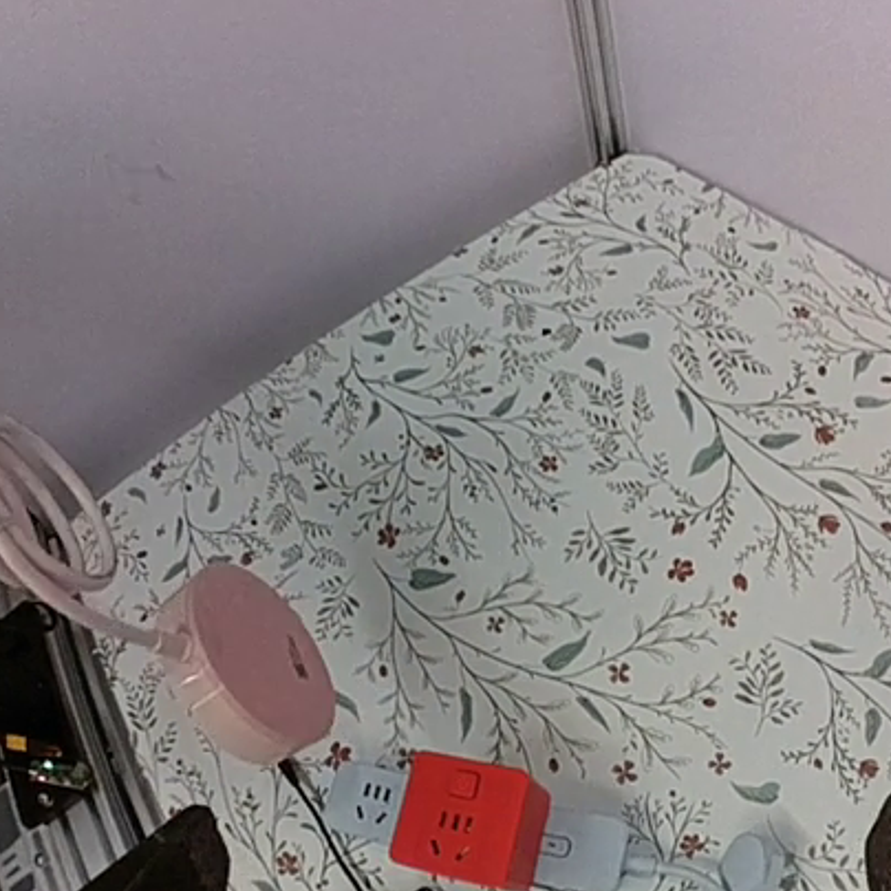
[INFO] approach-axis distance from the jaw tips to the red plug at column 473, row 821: 16.2 cm
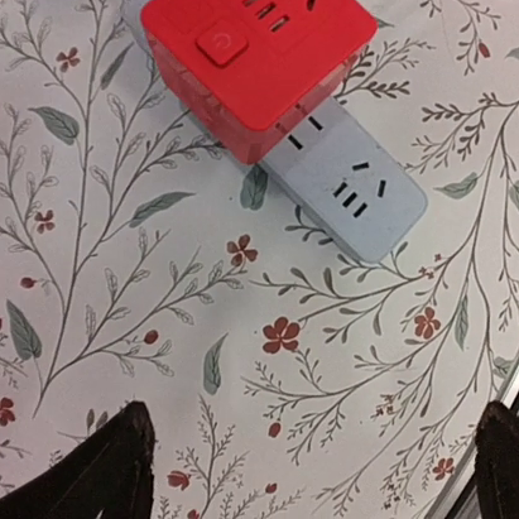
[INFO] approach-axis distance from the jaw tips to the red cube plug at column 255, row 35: 7.6 cm
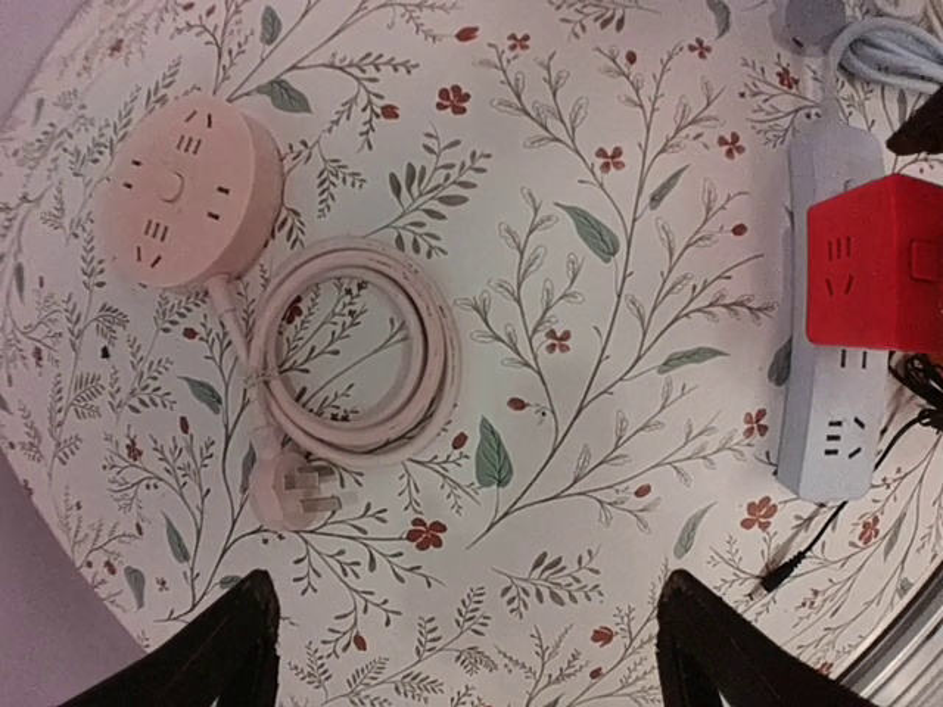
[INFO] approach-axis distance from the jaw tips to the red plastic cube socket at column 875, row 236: 7.0 cm
